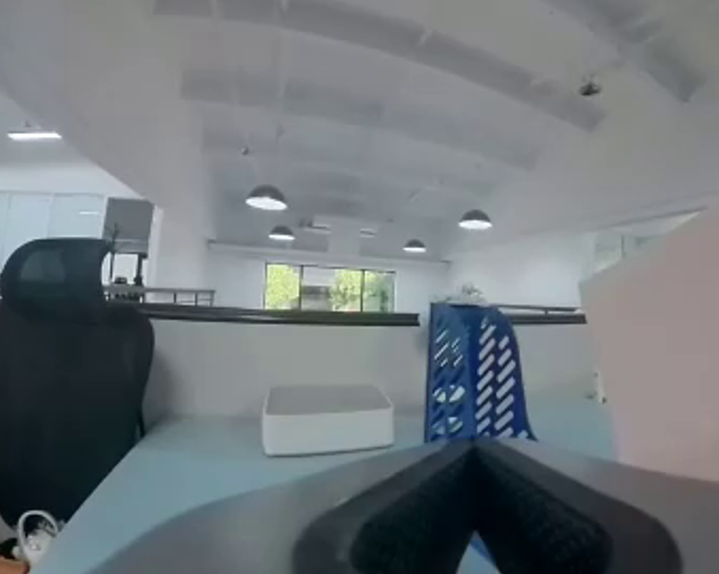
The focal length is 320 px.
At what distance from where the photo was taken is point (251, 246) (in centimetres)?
637.9

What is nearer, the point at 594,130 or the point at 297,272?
the point at 594,130

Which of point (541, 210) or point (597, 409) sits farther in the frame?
point (541, 210)

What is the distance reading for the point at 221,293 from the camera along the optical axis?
6462mm

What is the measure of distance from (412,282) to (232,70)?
4.59 m

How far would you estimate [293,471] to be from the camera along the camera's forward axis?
541 mm

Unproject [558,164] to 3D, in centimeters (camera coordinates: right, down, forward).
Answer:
(282.4, -184.8, 384.9)

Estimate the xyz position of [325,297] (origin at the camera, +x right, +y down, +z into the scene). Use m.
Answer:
(-0.630, 0.196, 6.129)

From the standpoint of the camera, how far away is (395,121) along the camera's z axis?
4.17m

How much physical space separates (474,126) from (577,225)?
2037mm

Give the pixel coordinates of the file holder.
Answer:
[474, 373]

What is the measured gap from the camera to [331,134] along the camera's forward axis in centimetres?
463.3

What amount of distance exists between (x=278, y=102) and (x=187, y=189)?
2.48 metres

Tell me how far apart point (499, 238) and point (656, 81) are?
3.52 meters

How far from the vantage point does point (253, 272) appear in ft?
21.21

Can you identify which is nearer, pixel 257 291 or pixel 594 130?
pixel 594 130

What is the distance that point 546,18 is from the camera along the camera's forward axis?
1970mm

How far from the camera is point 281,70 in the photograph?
140.28 inches
